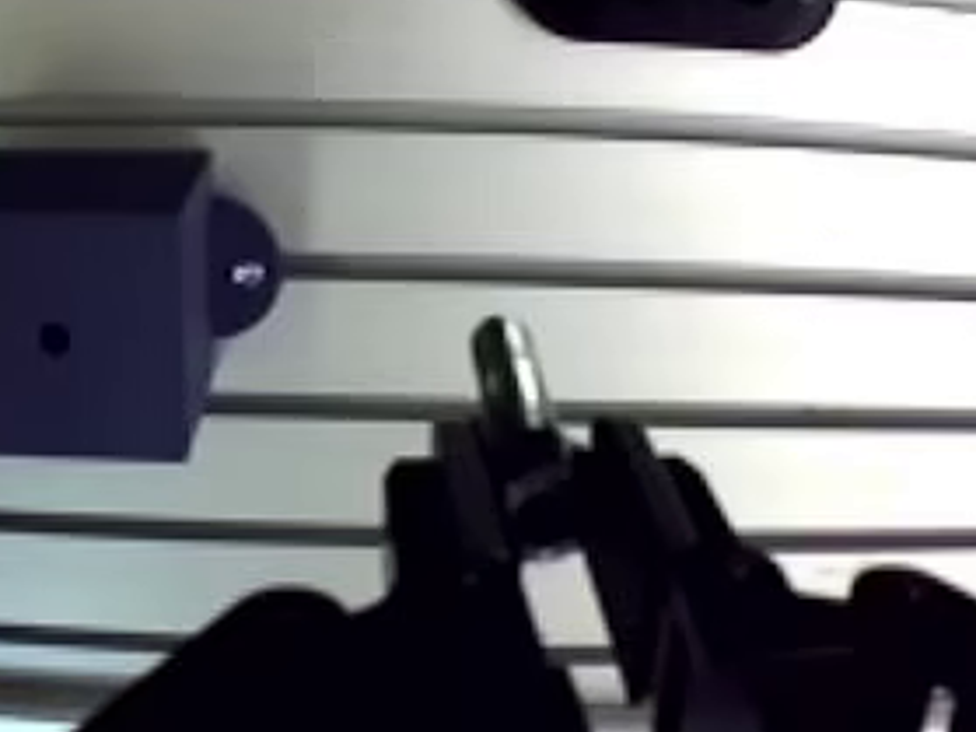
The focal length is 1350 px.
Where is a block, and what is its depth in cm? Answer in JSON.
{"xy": [61, 306], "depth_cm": 36.9}
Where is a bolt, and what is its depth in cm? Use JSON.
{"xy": [508, 380], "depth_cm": 18.9}
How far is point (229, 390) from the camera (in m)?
0.450
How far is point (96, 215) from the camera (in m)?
0.358
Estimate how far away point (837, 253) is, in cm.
42.1
